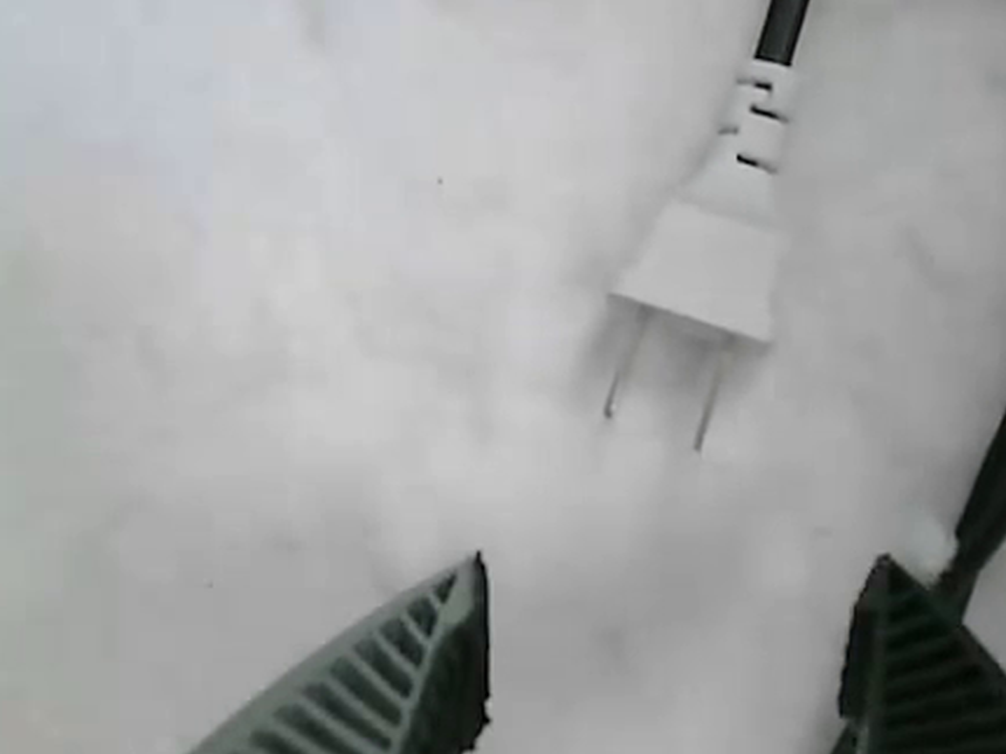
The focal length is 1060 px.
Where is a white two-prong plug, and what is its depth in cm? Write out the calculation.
Location: (703, 270)
Edges: (657, 218), (772, 286)
Span in the image = sqrt((772 - 657)^2 + (286 - 218)^2) = 134 px
Physical span: about 1.6 cm
Distance from the camera = focal length * physical span / span in the image = 1060 * 1.6 / 134 = 12.7 cm
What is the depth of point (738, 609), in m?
0.137
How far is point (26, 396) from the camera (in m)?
0.155
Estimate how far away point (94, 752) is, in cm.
15.6
